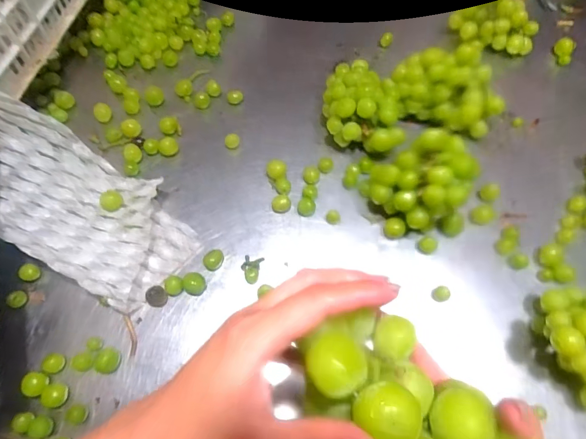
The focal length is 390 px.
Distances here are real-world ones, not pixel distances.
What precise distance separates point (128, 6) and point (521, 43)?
70.1cm

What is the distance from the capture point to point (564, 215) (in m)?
0.556

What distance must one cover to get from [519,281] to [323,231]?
0.867 feet

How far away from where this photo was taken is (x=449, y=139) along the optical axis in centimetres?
48.4

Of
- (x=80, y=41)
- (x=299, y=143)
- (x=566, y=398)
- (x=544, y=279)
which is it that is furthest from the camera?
(x=80, y=41)

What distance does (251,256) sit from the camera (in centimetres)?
51.4

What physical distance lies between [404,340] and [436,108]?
0.479 m

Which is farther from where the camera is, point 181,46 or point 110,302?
point 181,46

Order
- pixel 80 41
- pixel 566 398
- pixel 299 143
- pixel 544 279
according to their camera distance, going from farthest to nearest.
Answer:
pixel 80 41 → pixel 299 143 → pixel 544 279 → pixel 566 398

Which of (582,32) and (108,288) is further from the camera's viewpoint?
(582,32)

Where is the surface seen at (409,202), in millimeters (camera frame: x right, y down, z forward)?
(148, -21, 489)

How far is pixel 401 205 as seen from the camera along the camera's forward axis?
0.491 m

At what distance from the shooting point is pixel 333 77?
587mm

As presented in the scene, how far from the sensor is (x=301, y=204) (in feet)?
1.789

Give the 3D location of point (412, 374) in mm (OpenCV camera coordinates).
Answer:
(61, 79, 197)

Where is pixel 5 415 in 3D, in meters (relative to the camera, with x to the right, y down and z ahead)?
(-0.342, 0.234, 0.460)

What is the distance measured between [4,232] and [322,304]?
450 mm

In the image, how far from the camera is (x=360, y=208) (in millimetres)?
551

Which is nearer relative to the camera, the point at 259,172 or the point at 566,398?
the point at 566,398

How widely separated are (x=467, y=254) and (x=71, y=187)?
0.546 m

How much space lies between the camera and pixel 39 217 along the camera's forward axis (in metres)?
0.486

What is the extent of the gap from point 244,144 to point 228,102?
83 mm

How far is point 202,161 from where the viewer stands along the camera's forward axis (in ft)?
1.939
